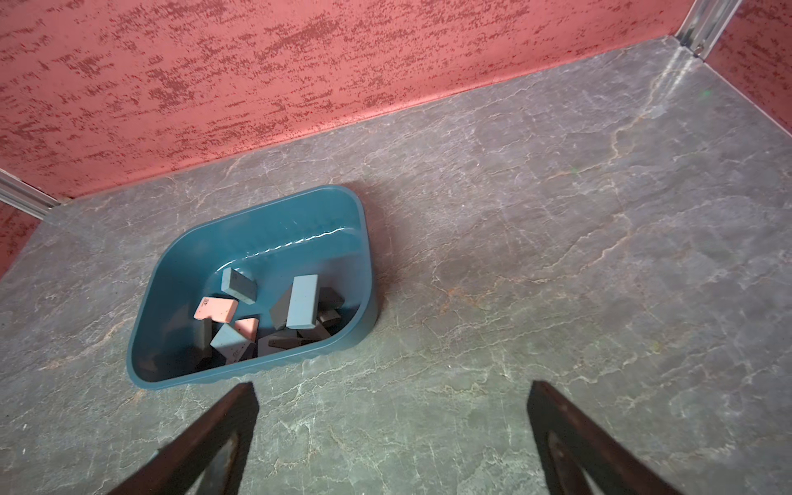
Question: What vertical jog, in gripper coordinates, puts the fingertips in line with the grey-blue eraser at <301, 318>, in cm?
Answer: 7.8 cm down

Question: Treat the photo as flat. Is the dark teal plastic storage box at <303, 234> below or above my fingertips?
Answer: above

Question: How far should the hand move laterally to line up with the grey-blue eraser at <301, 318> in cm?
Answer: 8.1 cm left

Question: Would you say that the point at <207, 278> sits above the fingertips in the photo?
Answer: yes

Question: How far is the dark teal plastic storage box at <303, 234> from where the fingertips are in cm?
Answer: about 28.5 cm

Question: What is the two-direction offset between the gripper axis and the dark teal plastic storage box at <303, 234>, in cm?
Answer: 11.3 cm left, 6.0 cm down

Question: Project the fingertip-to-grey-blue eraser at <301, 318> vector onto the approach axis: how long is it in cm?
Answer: about 12.9 cm

